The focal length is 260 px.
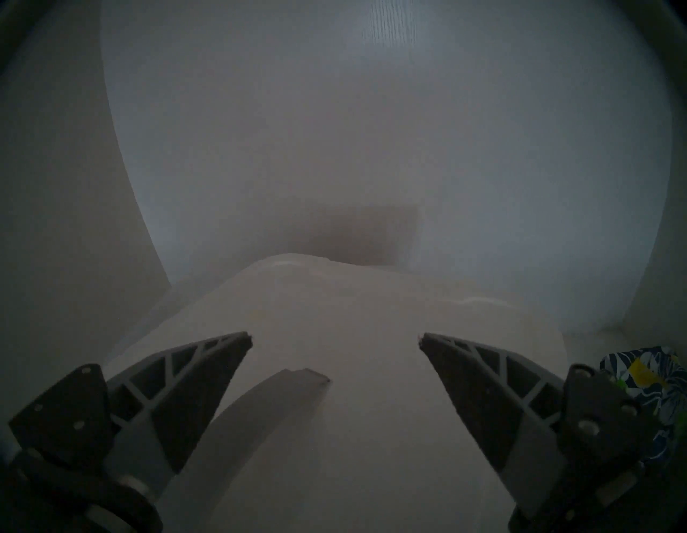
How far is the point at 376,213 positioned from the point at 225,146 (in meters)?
0.240

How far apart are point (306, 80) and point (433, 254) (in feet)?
1.000

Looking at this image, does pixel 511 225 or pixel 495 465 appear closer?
pixel 495 465

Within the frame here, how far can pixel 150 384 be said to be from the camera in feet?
0.224

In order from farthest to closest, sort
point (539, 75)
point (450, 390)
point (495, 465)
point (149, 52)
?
point (149, 52) → point (539, 75) → point (450, 390) → point (495, 465)

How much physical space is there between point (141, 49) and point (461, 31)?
1.436 ft

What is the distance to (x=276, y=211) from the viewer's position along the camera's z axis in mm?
403

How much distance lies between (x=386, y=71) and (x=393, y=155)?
0.336 feet

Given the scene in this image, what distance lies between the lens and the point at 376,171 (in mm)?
355

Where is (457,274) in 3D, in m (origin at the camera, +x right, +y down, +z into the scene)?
(0.195, 0.020, 0.420)

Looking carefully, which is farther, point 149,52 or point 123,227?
point 123,227

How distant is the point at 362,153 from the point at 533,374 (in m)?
0.334

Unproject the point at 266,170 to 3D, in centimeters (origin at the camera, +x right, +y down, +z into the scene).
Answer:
(-10.7, -13.5, 37.2)

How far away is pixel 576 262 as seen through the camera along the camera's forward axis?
381 mm

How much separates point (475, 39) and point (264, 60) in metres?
0.260

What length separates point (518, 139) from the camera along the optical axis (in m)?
0.307

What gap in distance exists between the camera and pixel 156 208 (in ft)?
1.389

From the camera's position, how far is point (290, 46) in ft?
0.943

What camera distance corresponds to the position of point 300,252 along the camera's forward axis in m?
0.434

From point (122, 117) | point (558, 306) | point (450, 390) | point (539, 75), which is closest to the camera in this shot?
point (450, 390)

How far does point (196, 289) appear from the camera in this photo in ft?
1.633

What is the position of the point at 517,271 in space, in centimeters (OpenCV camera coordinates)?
(29.3, 1.4, 40.3)
